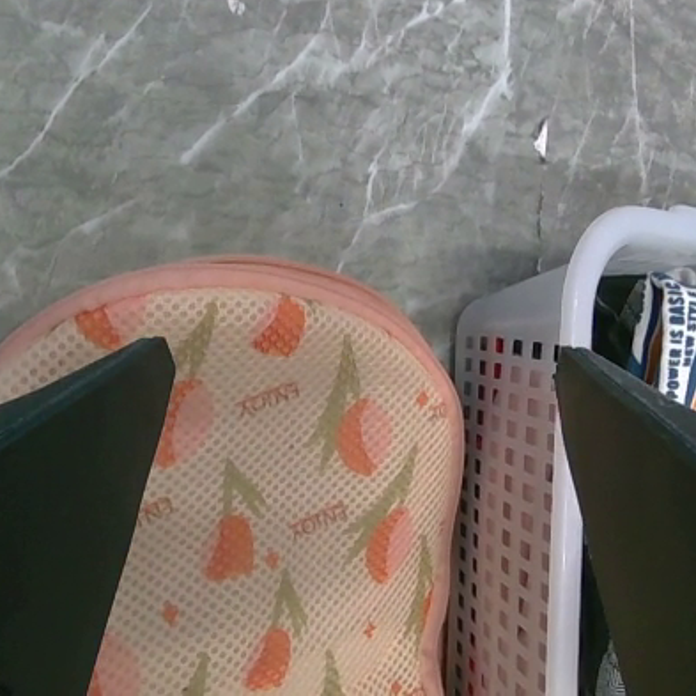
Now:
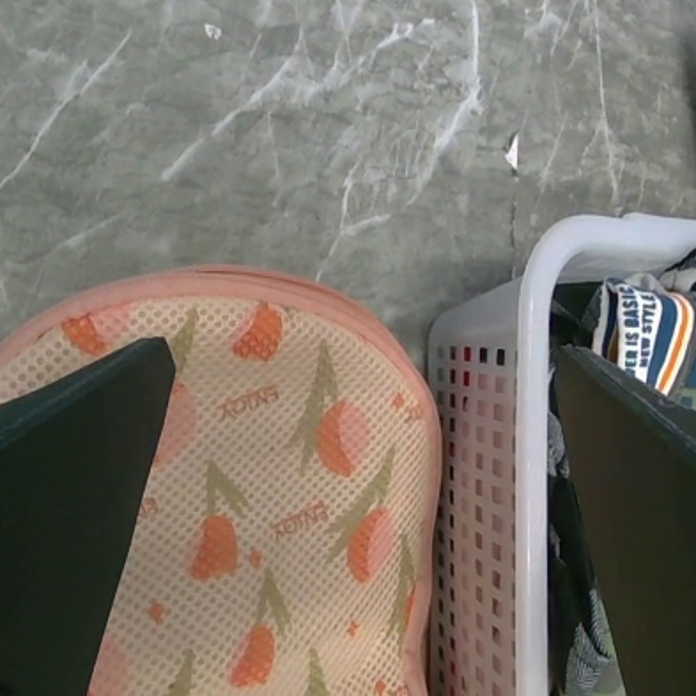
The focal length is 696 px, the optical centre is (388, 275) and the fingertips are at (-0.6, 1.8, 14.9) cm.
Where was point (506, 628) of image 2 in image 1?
[533, 629]
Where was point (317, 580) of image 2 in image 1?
[335, 581]
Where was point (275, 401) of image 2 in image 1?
[296, 398]
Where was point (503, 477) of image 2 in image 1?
[536, 474]
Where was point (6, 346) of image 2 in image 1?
[17, 337]
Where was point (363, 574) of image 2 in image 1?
[382, 575]
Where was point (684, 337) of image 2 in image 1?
out of view
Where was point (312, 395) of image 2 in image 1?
[334, 392]
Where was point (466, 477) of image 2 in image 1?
[494, 472]
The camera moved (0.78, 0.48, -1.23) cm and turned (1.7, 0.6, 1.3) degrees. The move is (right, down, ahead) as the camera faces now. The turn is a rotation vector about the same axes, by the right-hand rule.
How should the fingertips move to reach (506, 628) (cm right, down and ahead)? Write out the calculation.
In image 1: (533, 629)
Lens distortion: small
Without the rotation = (533, 629) rotated by (-1.7, -0.6, -1.3) degrees = (536, 651)
Disparity in x = 536 - 506 = 30 px
Pixels from centre = 536 - 388 = 148 px
Depth = (focal length × move right - pixels from centre × move ahead) / disparity = (696 × 0.78 - 148 × (-1.23)) / 30 = (542.88 - (-182.04)) / 30 = 724.92 / 30 = 24.2 cm
Right of the camera = (x - centre x) × depth / focal length = (506 - 388) × 24.2 / 696 = 4.1 cm
Down from the camera = (y - centre y) × depth / focal length = (628 - 275) × 24.2 / 696 = 12.3 cm
From the fingertips = (right, down, depth) - fingertips = (4.1, 12.3, 24.2) - (-0.6, 1.8, 14.9) = (4.7, 10.5, 9.3) cm
If I closed now, would that point be between the fingertips? no
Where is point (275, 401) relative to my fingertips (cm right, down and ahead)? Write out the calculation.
In image 1: (296, 398)
Lens distortion: small
Without the rotation = (296, 398) rotated by (-1.7, -0.6, -1.3) degrees = (291, 422)
Disparity in y = 422 - 401 = 21 px
Pixels from centre = 422 - 275 = 147 px
Depth = (focal length × move down - pixels from centre × move ahead) / disparity = (696 × 0.48 - 147 × (-1.23)) / 21 = (334.08 - (-180.81)) / 21 = 514.89 / 21 = 24.5 cm
Right of the camera = (x - centre x) × depth / focal length = (275 - 388) × 24.5 / 696 = -4.0 cm
Down from the camera = (y - centre y) × depth / focal length = (401 - 275) × 24.5 / 696 = 4.4 cm
From the fingertips = (right, down, depth) - fingertips = (-4.0, 4.4, 24.5) - (-0.6, 1.8, 14.9) = (-3.4, 2.6, 9.6) cm
If I closed now, would that point be between the fingertips? no
